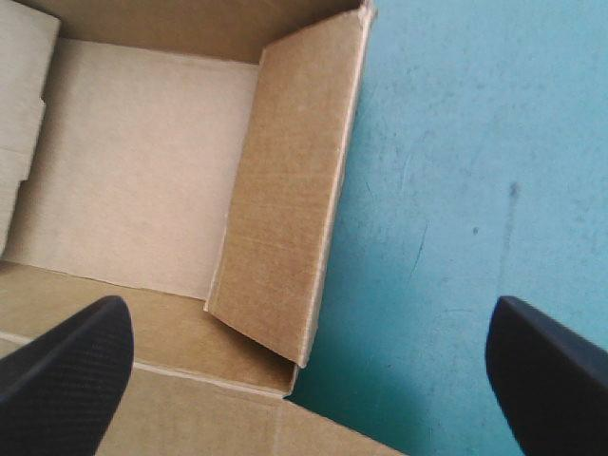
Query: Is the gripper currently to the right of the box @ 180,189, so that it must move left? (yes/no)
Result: Yes
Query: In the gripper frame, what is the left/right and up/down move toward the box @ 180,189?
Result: Left by 3.6 inches and down by 1.4 inches
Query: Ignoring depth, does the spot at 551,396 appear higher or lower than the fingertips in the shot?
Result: Lower
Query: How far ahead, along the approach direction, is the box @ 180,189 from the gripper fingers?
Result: 8.7 inches
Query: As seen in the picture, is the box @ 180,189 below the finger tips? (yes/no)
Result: No
